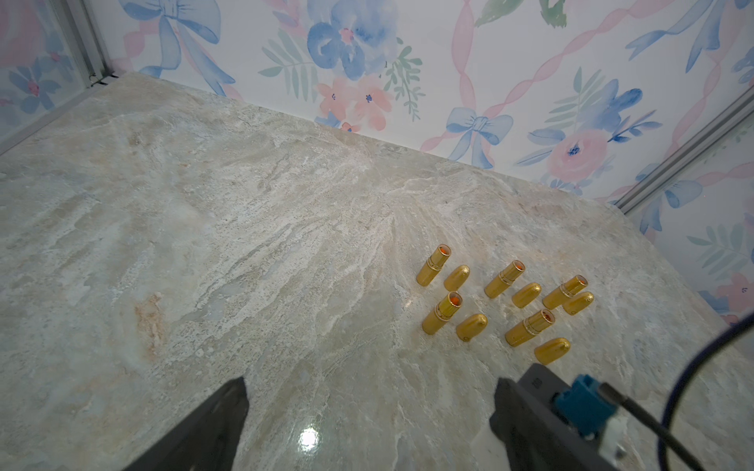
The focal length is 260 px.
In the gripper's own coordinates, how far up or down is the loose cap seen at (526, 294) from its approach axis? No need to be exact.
13cm down
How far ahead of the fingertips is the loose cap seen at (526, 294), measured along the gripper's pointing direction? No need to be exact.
approx. 22cm
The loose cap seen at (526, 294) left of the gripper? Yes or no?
no
